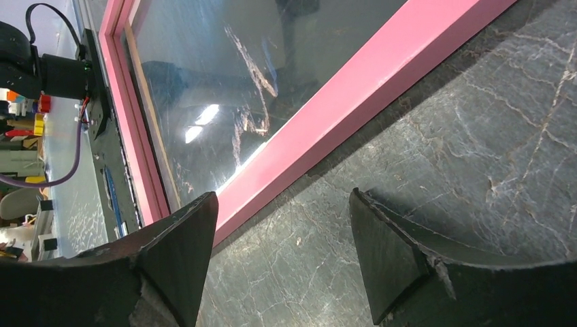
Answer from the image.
Input: I'd like the distance from the camera to pixel (19, 18). Roughly is fine. Say it as you would aloud.
Output: Sixty-two centimetres
Input: At what distance from the camera does pixel (339, 248) appear? Roughly is fine. Say it as you would aloud.
Output: Sixteen centimetres
Input: How far do you reckon pixel (19, 18) is from pixel (324, 100)? Roughly is fine. Say it as you would aloud.
Output: Seventy-nine centimetres
Input: What distance is there between pixel (339, 248) and pixel (458, 133)? Roughly is fine. Say it as you would aloud.
Output: Eight centimetres
Input: Depth estimate for pixel (173, 100), please. Roughly is fine. Say it as you would aloud.
Output: Twenty-eight centimetres
Input: Tell me the distance from the viewpoint to pixel (462, 133). Roughly is fine. Say it as you would aloud.
Output: Twelve centimetres
Input: Give me the range from the camera to pixel (458, 133). Roughly is fine. Say it as you would aloud.
Output: Twelve centimetres
